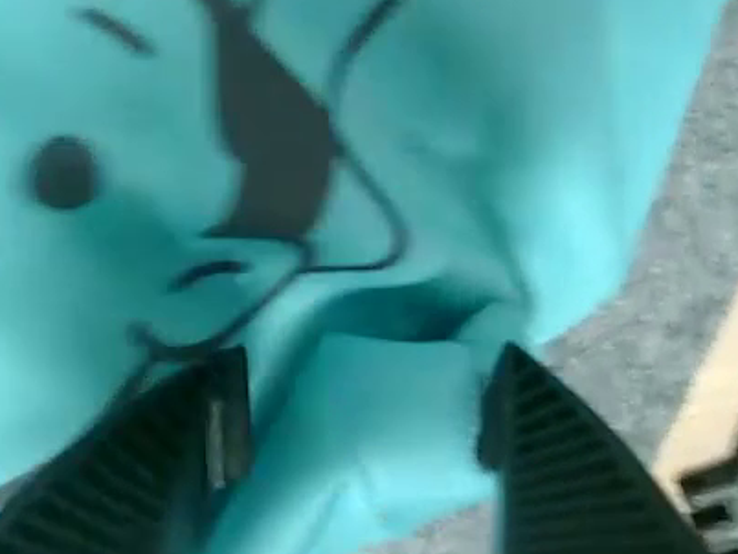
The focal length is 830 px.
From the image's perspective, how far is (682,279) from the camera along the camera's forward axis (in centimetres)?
21.5

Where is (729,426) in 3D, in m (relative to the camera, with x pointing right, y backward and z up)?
(0.097, -0.238, -0.040)

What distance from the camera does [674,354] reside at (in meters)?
0.22

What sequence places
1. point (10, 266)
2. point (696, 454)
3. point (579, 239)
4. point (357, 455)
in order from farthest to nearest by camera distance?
point (696, 454)
point (579, 239)
point (357, 455)
point (10, 266)

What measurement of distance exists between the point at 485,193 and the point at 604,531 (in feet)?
0.19

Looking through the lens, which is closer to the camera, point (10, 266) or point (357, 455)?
point (10, 266)

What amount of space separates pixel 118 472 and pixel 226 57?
53 mm

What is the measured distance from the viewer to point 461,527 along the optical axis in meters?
0.24

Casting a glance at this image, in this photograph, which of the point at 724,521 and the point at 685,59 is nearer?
the point at 685,59

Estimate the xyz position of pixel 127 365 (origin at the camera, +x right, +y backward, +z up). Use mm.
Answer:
(-32, -108, -12)

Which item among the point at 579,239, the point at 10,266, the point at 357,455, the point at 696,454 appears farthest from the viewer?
the point at 696,454

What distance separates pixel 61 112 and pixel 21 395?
35 mm

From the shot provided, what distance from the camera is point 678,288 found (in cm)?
21.6

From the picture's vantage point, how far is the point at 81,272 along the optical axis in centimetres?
10.0

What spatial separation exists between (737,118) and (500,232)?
9.2 centimetres

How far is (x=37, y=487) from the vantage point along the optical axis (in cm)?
9.8

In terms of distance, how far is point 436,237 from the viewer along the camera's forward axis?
0.423 ft

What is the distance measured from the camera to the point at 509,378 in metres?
0.12

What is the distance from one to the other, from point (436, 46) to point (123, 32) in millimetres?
47

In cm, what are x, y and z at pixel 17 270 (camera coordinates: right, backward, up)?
(-4.1, -9.5, 0.1)

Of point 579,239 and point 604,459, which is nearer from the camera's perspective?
point 604,459

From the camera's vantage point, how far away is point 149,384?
11.1cm
